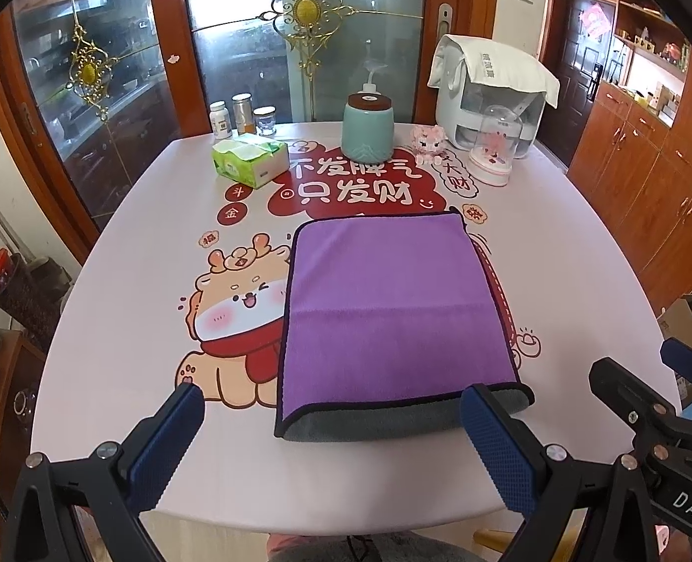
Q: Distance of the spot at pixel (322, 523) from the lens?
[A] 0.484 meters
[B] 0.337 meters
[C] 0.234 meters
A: C
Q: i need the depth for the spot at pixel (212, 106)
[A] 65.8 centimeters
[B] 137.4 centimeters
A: A
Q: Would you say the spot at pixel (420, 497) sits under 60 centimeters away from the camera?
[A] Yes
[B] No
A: A
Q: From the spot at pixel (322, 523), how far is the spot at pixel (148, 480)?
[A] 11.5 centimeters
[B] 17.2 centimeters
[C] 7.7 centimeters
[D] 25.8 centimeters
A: D
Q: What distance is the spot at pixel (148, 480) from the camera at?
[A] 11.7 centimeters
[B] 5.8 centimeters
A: B
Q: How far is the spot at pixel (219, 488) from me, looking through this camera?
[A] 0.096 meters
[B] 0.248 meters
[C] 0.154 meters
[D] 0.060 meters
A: B
